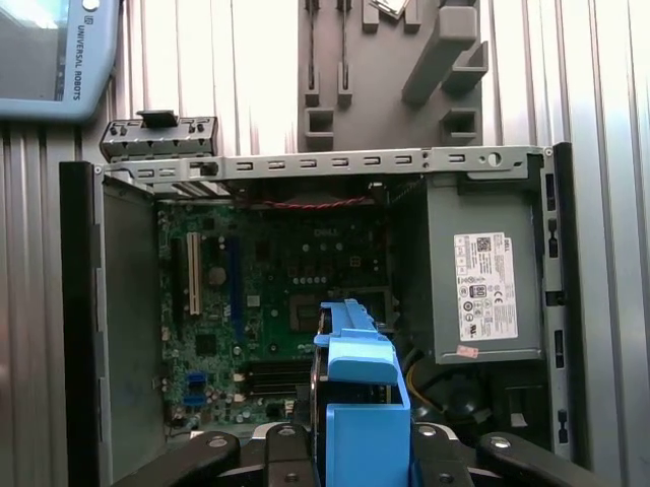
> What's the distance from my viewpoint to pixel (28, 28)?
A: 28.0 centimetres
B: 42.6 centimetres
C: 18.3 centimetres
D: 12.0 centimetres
B
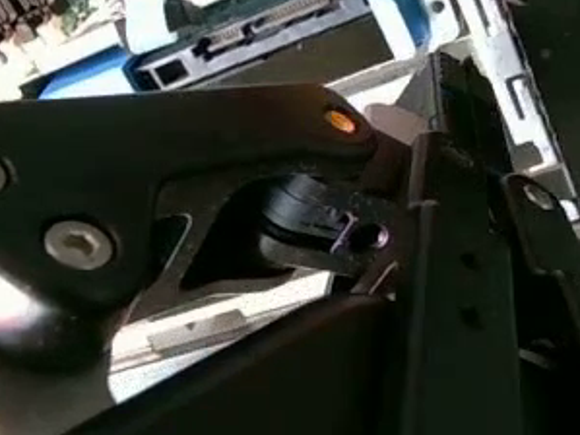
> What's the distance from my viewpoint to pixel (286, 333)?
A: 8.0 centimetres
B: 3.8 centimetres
A
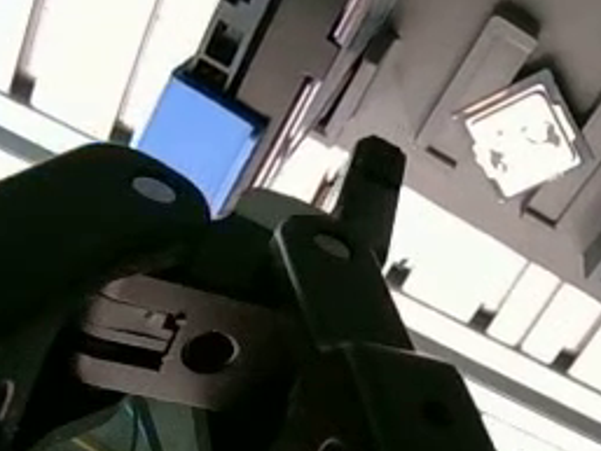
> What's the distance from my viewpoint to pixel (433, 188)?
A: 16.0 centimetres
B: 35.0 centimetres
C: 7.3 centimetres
B
